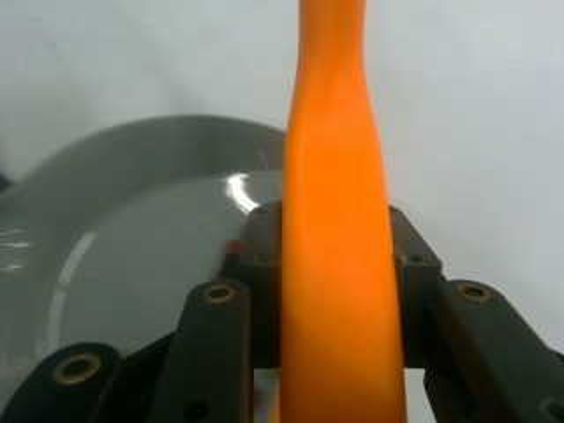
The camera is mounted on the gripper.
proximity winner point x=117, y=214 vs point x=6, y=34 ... point x=117, y=214
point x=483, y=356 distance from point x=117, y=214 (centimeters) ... 19
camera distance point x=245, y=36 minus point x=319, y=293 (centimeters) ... 18
